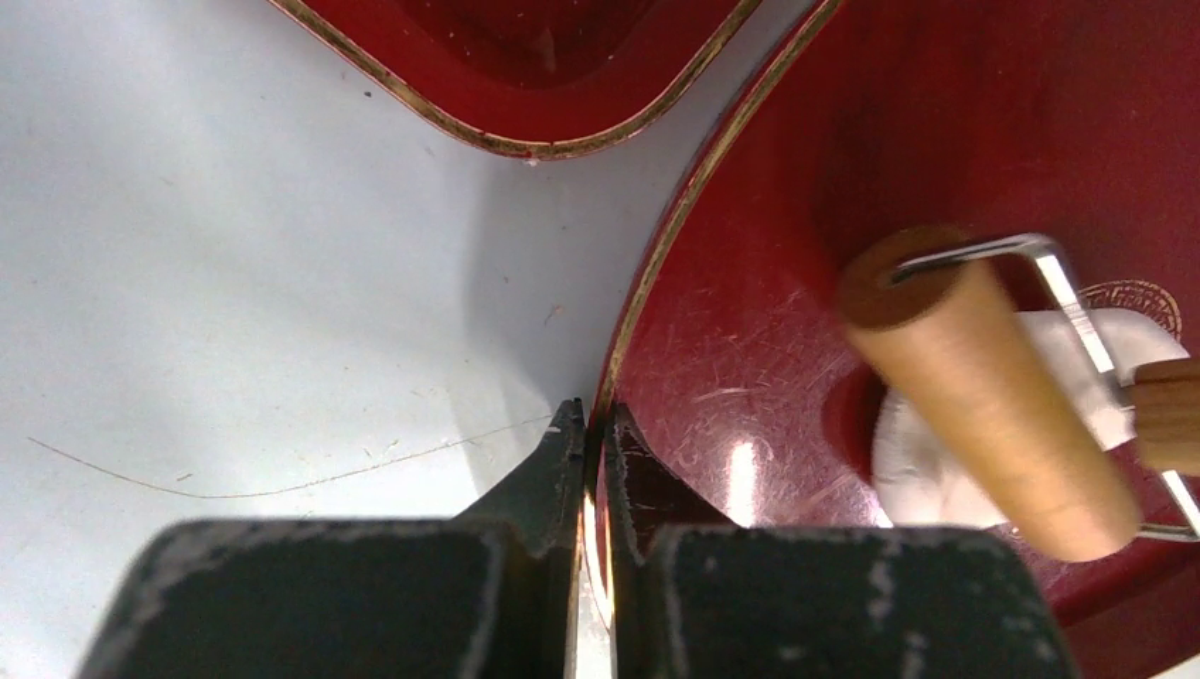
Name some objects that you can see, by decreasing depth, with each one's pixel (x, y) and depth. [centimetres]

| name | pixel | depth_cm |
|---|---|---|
| white dough | [916, 478] | 16.3 |
| wooden rolling pin | [951, 340] | 12.5 |

